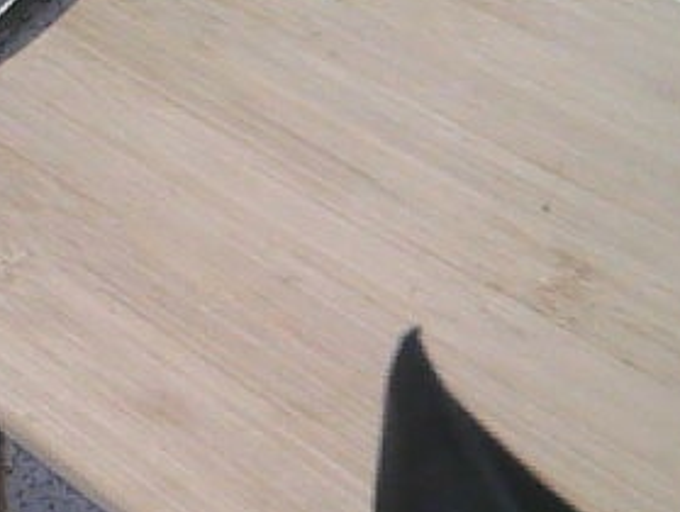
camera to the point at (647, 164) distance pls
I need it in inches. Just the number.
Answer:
14.6
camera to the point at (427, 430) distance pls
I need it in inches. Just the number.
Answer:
4.1
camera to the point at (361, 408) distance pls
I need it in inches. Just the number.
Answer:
12.7
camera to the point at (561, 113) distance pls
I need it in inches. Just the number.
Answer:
14.9
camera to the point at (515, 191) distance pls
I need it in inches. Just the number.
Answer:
14.3
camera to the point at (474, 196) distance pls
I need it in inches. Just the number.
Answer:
14.2
